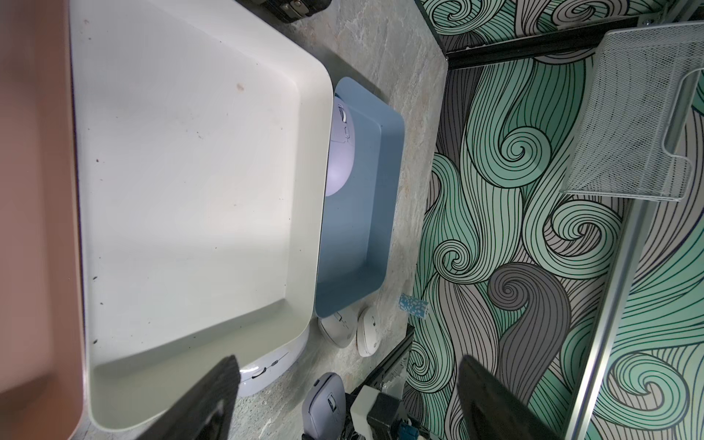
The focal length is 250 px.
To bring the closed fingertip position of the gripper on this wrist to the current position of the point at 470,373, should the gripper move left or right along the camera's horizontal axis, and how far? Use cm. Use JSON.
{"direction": "right", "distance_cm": 4.2}

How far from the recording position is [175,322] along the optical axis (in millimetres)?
209

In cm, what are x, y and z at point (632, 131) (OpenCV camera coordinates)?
(52.7, -16.2, 45.6)

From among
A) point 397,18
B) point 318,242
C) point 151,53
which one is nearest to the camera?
point 151,53

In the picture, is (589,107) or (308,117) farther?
(589,107)

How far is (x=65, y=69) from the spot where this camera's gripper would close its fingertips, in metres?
0.17

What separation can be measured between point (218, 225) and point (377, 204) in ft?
0.91

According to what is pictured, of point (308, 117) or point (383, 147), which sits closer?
point (308, 117)

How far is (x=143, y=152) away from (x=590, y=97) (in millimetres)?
711

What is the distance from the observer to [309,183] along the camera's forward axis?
274mm

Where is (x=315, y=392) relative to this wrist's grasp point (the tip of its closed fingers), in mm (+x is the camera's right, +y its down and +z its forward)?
(-39, 138, 200)

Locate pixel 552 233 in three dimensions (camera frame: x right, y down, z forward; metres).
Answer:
(0.485, 0.018, 0.582)

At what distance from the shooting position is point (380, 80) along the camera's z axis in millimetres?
396

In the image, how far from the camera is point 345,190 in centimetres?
36.8

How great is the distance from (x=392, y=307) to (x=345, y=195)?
0.35 meters

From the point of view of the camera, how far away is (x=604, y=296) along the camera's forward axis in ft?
1.72

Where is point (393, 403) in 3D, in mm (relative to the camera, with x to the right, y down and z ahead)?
(47, 171, 252)

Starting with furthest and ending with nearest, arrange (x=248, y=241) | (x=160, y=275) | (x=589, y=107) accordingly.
(x=589, y=107) > (x=248, y=241) > (x=160, y=275)

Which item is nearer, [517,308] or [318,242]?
[318,242]

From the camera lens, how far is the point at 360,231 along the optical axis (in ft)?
1.39

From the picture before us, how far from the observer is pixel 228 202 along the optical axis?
0.743 feet

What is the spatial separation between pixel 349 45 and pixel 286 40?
15.6 centimetres

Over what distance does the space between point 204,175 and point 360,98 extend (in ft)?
0.69

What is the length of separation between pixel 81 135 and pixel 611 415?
948mm

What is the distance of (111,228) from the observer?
0.17 m

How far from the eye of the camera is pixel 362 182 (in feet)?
1.32

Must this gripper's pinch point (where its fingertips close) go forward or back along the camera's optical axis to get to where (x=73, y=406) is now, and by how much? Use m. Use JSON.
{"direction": "forward", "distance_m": 0.046}
